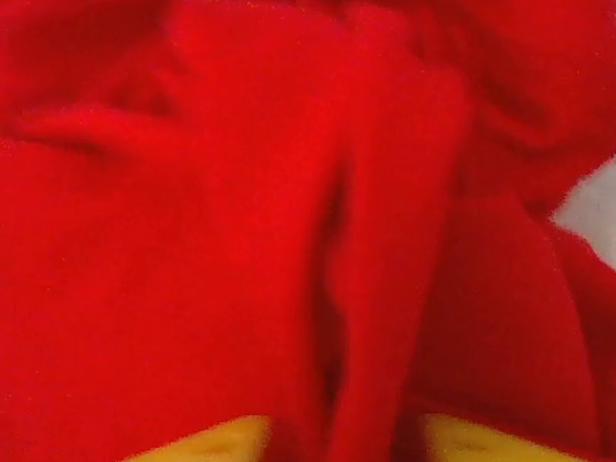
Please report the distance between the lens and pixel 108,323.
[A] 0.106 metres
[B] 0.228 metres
[A]
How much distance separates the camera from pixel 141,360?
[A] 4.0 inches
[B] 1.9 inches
[A]
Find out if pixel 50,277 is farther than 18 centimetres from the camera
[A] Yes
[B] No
[B]
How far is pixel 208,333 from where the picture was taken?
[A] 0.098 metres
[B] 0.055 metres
[A]
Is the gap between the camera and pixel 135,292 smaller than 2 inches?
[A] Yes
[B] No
[B]
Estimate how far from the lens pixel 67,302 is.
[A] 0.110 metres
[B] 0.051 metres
[A]
